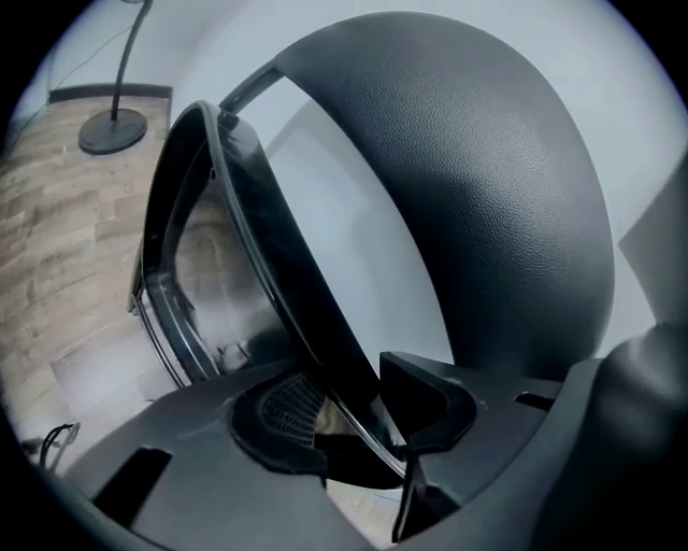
<question>How much farther from the viewer is pixel column 329, row 256 than pixel column 486, row 177, in inches? Digits only.</question>
<answer>3.5</answer>
